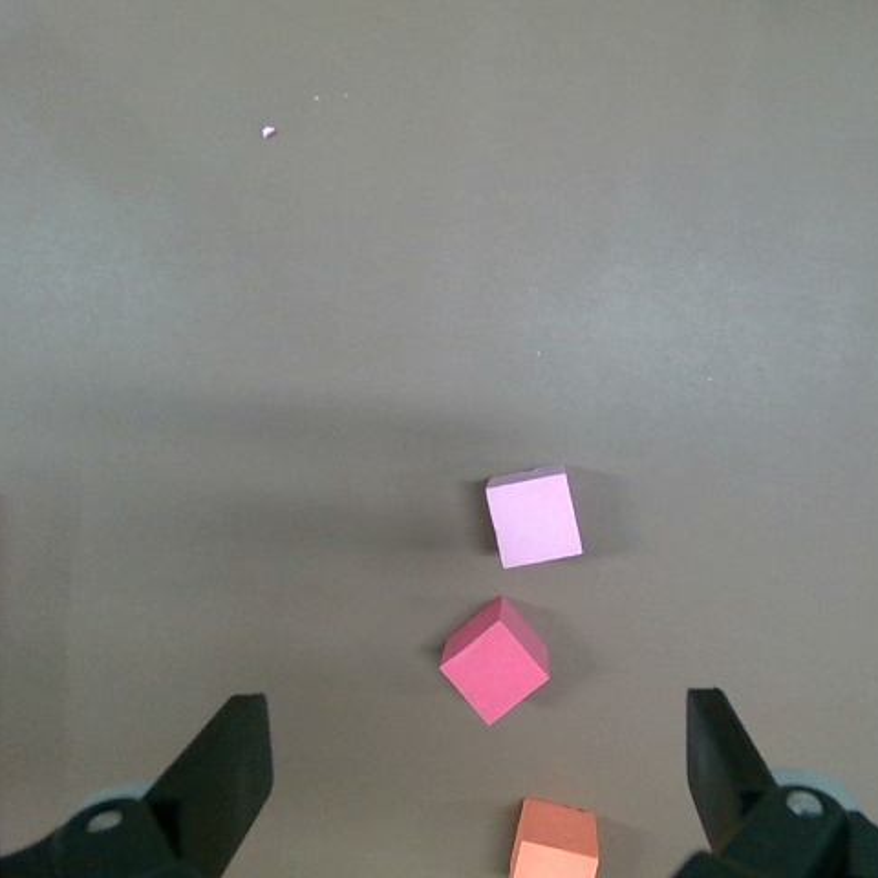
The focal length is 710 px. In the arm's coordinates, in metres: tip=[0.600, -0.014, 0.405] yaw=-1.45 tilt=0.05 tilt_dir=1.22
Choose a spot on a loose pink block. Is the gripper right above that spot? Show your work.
Loose pink block: at (533, 518)
Where the gripper would land: (530, 480)
Gap right in the picture ≈ 0.002 m
Gap up in the picture ≈ -0.028 m
Picture right, in the arm's axes = (cos(yaw), sin(yaw)) = (cos(-1.45), sin(-1.45)) = (0.121, -0.993)
Picture up, in the arm's axes = (-sin(yaw), cos(yaw)) = (0.993, 0.121)
Move = gap right × picture right + gap up × picture up = 0.002 × (0.121, -0.993) + (-0.028) × (0.993, 0.121) = (-0.028, -0.005) m
Target = tip + move = (0.600, -0.014) + (-0.028, -0.005) = (0.572, -0.019) m
Distance to move = √((-0.028)² + (-0.005)²) = 0.028 m
Lined up (within 0.02 m)? 0.028 ≥ 0.02, so no
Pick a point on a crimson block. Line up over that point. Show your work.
Crimson block: at (494, 661)
Where the gripper would land: (530, 480)
Gap right in the picture ≈ -0.028 m
Gap up in the picture ≈ -0.135 m
Picture right, in the arm's axes = (cos(yaw), sin(yaw)) = (cos(-1.45), sin(-1.45)) = (0.121, -0.993)
Picture up, in the arm's axes = (-sin(yaw), cos(yaw)) = (0.993, 0.121)
Move = gap right × picture right + gap up × picture up = -0.028 × (0.121, -0.993) + (-0.135) × (0.993, 0.121) = (-0.137, 0.011) m
Target = tip + move = (0.600, -0.014) + (-0.137, 0.011) = (0.463, -0.003) m
Distance to move = √((-0.137)² + 0.011²) = 0.137 m
Lined up to begin with (within 0.02 m)? 0.137 ≥ 0.02, so no
